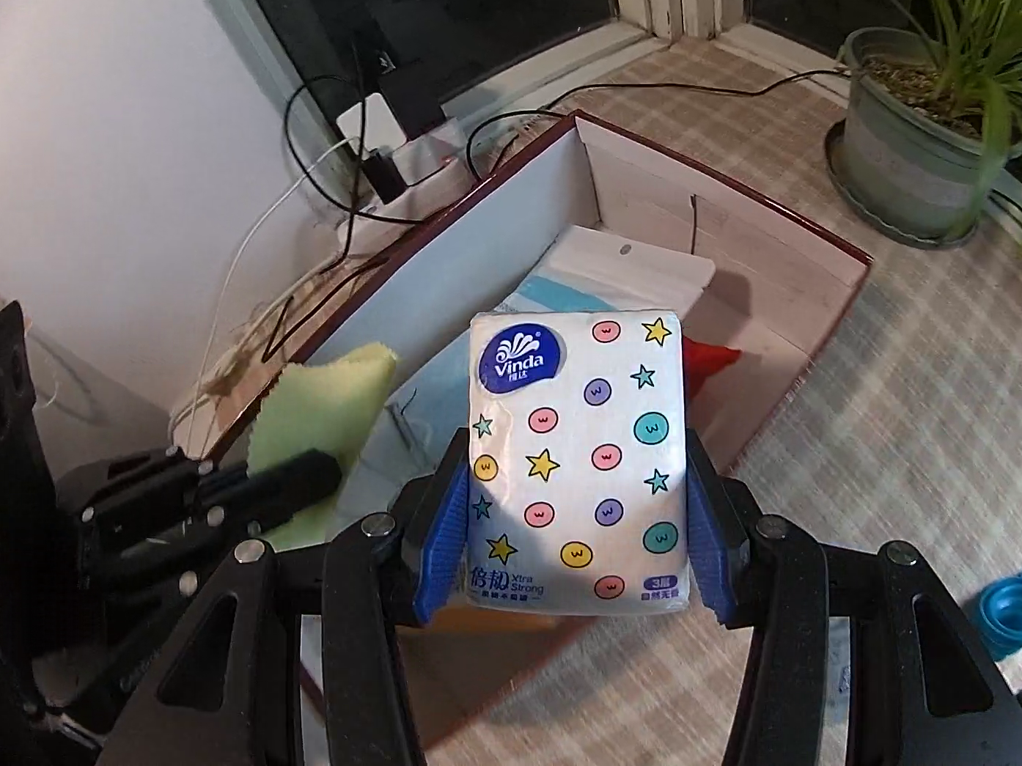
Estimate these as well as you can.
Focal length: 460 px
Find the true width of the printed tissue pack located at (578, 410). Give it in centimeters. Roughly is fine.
5 centimeters
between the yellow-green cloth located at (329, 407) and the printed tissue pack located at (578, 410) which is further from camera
The yellow-green cloth
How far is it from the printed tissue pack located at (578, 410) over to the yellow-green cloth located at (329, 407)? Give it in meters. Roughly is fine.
0.09 meters
